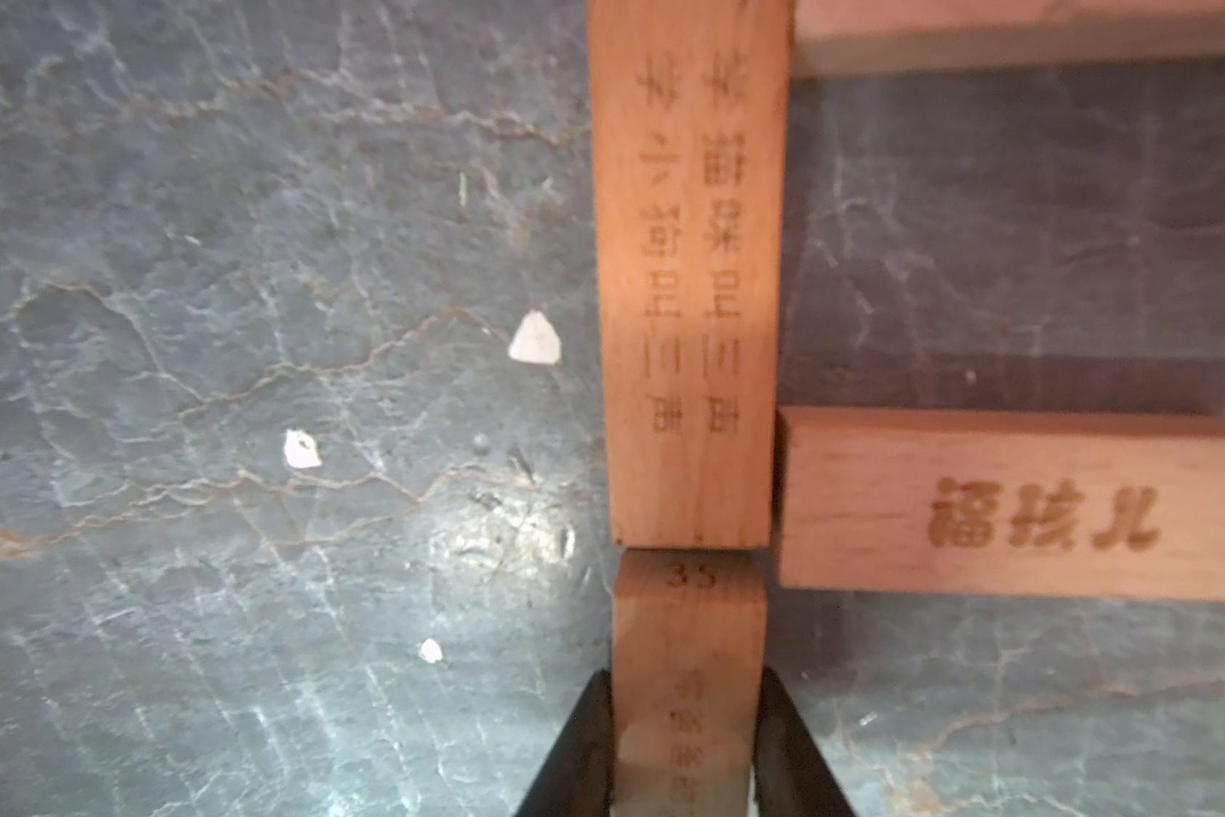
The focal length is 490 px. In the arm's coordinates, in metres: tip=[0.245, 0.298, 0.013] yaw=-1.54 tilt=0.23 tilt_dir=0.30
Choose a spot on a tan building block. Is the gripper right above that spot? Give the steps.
Tan building block: pixel (686, 616)
Going straight down, the gripper lands at: (681, 703)
Gap right in the image ~ 0.002 m
Gap up in the image ~ 0.025 m
Image right, in the arm's axes = (cos(yaw), sin(yaw)) = (cos(-1.54), sin(-1.54)) = (0.031, -1.000)
Image up, in the arm's axes = (-sin(yaw), cos(yaw)) = (1.000, 0.031)
Move = gap right * image right + gap up * image up = 0.002 * (0.031, -1.000) + 0.025 * (1.000, 0.031) = (0.025, -0.001) m
New position = tip + move = (0.245, 0.298) + (0.025, -0.001) = (0.270, 0.297) m
Length of the move = sqrt(0.025**2 + (-0.001)**2) = 0.025 m
Lined up (within 0.02 m)? 0.025 >= 0.02, so no
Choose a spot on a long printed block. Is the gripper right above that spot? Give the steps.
Long printed block: pixel (691, 262)
Going straight down, the gripper lands at: (681, 703)
Gap right in the image ~ 0.001 m
Gap up in the image ~ 0.076 m
Image right, in the arm's axes = (cos(yaw), sin(yaw)) = (cos(-1.54), sin(-1.54)) = (0.031, -1.000)
Image up, in the arm's axes = (-sin(yaw), cos(yaw)) = (1.000, 0.031)
Move = gap right * image right + gap up * image up = 0.001 * (0.031, -1.000) + 0.076 * (1.000, 0.031) = (0.076, 0.001) m
New position = tip + move = (0.245, 0.298) + (0.076, 0.001) = (0.321, 0.299) m
Length of the move = sqrt(0.076**2 + 0.001**2) = 0.076 m
Lined up (within 0.02 m)? 0.076 >= 0.02, so no
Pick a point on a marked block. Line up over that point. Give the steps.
Marked block: pixel (1037, 510)
Going straight down, the gripper lands at: (681, 703)
Gap right in the image ~ 0.053 m
Gap up in the image ~ 0.042 m
Image right, in the arm's axes = (cos(yaw), sin(yaw)) = (cos(-1.54), sin(-1.54)) = (0.031, -1.000)
Image up, in the arm's axes = (-sin(yaw), cos(yaw)) = (1.000, 0.031)
Move = gap right * image right + gap up * image up = 0.053 * (0.031, -1.000) + 0.042 * (1.000, 0.031) = (0.044, -0.052) m
New position = tip + move = (0.245, 0.298) + (0.044, -0.052) = (0.289, 0.246) m
Length of the move = sqrt(0.044**2 + (-0.052)**2) = 0.068 m
Lined up already (within 0.02 m)? 0.068 >= 0.02, so no
